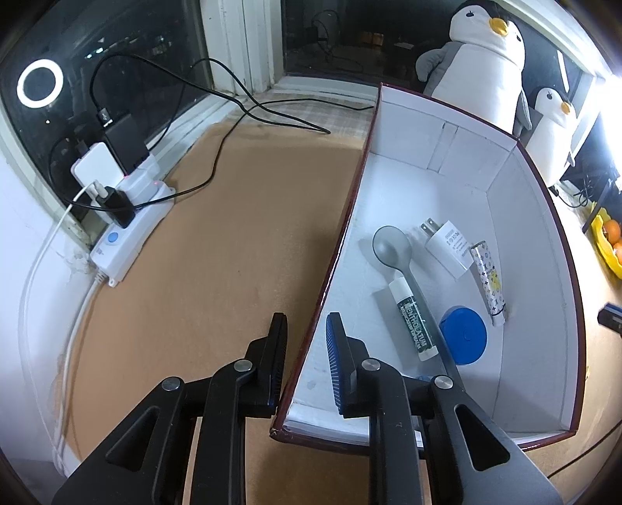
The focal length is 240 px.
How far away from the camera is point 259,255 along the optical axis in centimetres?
21.3

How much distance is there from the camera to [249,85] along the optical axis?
1.268ft

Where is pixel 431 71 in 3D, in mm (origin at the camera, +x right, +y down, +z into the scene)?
(200, -299, 254)

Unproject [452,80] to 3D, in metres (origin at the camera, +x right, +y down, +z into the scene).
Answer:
(0.215, -0.261, 0.227)

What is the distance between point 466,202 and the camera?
0.822ft

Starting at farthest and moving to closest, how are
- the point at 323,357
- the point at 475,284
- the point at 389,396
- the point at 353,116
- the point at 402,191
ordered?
the point at 353,116 > the point at 402,191 > the point at 475,284 > the point at 323,357 > the point at 389,396

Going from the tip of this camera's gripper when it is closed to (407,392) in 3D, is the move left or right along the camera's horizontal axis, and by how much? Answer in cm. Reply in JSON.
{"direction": "right", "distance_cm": 3.2}

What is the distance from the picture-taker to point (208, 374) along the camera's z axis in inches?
6.28

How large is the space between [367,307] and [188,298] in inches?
6.08

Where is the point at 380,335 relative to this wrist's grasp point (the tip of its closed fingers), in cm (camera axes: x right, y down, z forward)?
(5.8, 2.6, 4.4)

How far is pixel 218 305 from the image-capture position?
0.620 ft

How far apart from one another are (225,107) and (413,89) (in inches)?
13.56

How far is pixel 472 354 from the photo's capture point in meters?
0.15

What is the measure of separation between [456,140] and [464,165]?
41 millimetres

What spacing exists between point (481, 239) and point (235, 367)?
27.6 centimetres

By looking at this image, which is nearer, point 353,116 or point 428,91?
point 428,91

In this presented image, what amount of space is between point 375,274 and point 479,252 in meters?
0.10

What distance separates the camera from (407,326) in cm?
17.6

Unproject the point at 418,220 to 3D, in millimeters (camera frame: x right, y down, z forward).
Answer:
(119, -40, 232)

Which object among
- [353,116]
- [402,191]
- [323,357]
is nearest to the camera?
[323,357]

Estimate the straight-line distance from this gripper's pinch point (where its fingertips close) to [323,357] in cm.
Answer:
5.5

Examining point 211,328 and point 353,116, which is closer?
point 211,328

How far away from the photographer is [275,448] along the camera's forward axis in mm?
132

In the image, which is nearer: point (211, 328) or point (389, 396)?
point (389, 396)

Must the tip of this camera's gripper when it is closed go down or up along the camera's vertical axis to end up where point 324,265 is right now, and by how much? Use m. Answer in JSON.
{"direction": "up", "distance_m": 0.028}

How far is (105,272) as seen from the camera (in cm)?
17.9

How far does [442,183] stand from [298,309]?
0.24m
